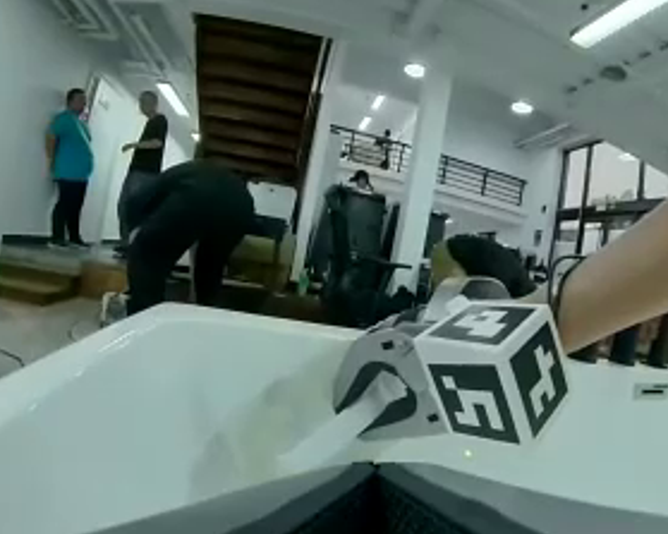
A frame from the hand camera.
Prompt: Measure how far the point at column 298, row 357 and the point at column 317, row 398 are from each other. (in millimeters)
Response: About 46 millimeters.

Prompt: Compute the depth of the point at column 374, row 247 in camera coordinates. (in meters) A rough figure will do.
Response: Roughly 3.21 meters from the viewpoint.

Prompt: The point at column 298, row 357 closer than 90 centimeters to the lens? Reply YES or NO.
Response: YES

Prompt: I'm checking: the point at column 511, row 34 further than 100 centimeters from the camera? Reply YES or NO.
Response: YES

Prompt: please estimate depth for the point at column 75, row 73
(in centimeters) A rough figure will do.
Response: I'd say 301 centimeters.

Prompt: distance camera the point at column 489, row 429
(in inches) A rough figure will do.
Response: About 7 inches from the camera.

